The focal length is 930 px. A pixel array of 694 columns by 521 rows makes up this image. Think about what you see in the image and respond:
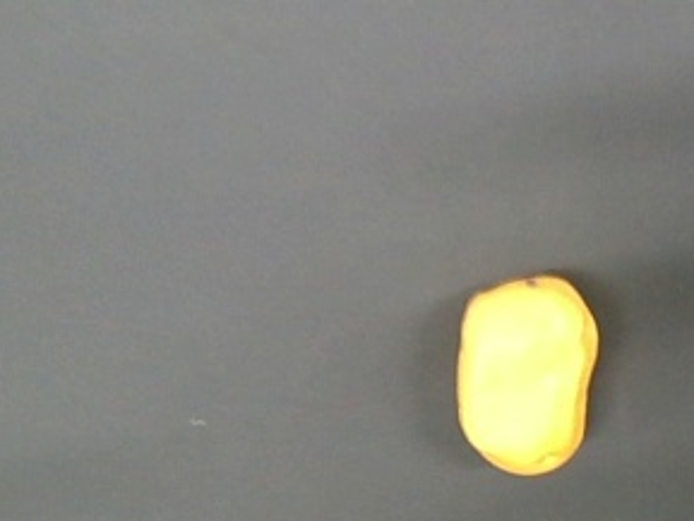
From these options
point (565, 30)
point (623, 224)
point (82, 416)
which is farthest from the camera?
point (82, 416)

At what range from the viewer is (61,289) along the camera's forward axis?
445 millimetres

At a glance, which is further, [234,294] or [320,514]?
[320,514]

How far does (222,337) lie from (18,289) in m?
0.092

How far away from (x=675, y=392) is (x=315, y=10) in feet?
0.789

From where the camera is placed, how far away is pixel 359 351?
1.444ft

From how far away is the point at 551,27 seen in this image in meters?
0.381

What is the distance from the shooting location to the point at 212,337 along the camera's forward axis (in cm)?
44.5

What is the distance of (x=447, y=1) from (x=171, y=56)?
4.60 inches

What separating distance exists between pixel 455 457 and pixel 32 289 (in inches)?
8.26

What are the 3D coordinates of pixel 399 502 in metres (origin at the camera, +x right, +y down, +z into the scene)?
(0.027, 0.121, 0.465)

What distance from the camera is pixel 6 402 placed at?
0.468 metres

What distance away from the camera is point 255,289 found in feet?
1.428

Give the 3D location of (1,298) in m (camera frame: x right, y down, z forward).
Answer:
(-0.153, 0.018, 0.450)

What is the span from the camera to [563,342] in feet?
1.264

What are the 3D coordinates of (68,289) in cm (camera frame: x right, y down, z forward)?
(-12.3, 1.3, 44.5)

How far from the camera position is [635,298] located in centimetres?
41.7

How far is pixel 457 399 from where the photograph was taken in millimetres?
443

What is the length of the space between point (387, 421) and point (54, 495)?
169 millimetres

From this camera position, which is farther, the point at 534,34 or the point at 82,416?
the point at 82,416

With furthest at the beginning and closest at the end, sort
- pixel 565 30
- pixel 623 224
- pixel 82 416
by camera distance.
pixel 82 416
pixel 623 224
pixel 565 30

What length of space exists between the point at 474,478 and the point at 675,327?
4.91 inches

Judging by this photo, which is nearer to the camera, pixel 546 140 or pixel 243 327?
pixel 546 140
